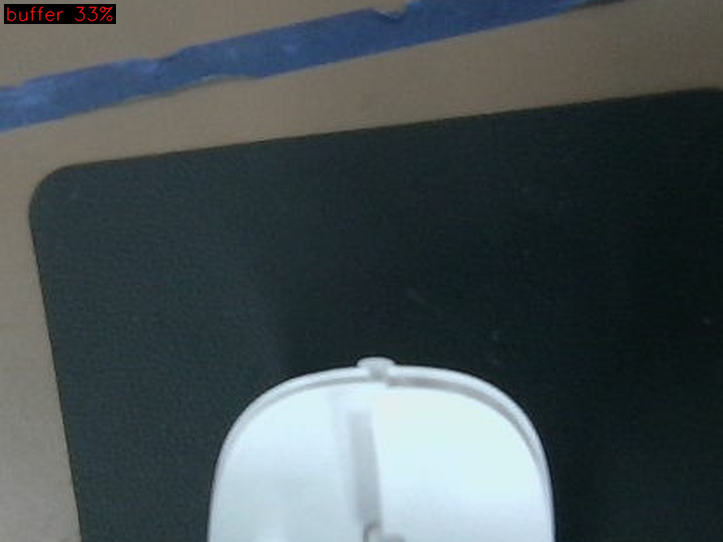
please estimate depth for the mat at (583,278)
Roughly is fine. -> 7 inches
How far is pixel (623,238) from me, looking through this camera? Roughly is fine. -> 7 inches
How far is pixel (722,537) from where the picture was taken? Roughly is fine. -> 8 inches
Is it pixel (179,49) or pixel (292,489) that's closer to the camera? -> Pixel (292,489)
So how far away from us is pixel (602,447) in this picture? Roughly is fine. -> 8 inches
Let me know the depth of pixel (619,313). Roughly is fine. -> 7 inches
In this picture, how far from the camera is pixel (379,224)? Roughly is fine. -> 7 inches
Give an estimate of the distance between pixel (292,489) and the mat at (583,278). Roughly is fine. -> 4 inches
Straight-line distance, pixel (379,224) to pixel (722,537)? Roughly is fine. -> 4 inches
